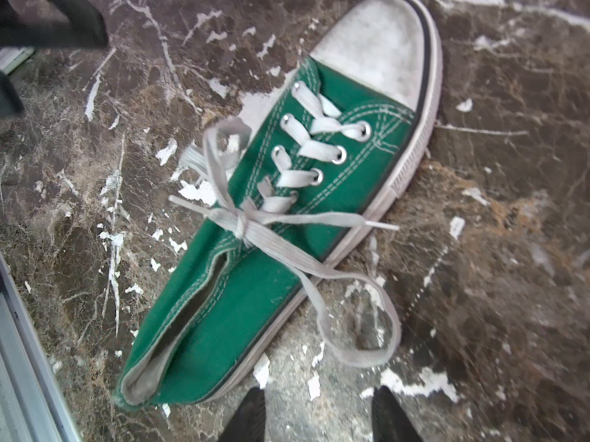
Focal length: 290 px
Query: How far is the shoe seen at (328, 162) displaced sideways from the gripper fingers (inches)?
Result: 0.3 inches right
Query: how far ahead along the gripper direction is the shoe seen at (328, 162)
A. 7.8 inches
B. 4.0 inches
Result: B. 4.0 inches
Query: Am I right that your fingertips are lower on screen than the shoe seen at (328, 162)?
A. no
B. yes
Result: B. yes
